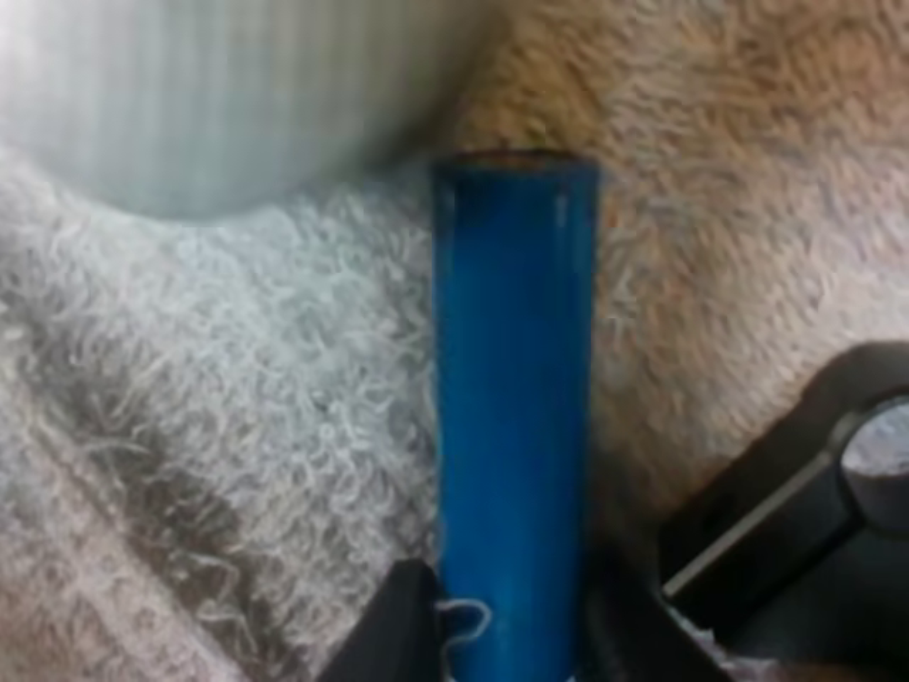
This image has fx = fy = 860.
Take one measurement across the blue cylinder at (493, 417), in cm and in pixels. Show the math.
Physical size ≈ 1.4 cm
Endpoints: (441, 417), (587, 417)
Size in pixels = 587 - 441 = 146 px
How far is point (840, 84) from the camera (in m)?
0.09
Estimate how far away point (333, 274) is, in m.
0.11
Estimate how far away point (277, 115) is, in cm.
8.3
